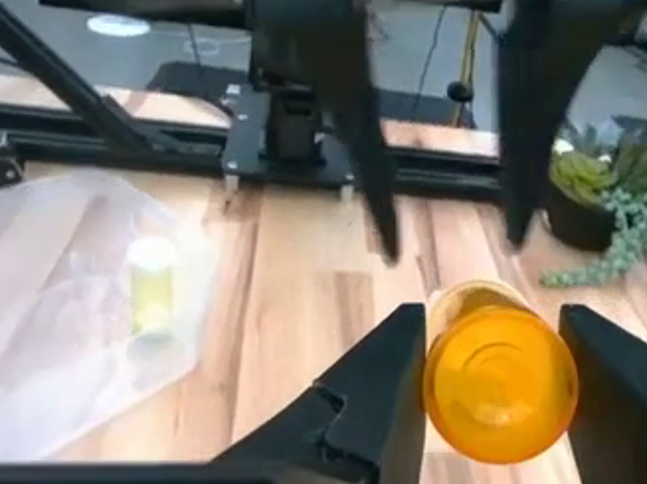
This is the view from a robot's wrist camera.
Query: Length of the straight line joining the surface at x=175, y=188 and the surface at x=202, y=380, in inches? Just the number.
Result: 9
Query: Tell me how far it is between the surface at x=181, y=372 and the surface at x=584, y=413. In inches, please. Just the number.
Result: 14
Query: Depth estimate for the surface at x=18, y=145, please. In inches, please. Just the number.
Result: 24
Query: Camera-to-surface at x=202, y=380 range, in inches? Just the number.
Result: 17
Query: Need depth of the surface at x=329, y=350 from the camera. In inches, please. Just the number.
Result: 18
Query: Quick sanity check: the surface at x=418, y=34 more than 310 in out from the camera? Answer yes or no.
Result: no
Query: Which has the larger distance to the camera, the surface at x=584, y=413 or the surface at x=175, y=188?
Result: surface at x=175, y=188
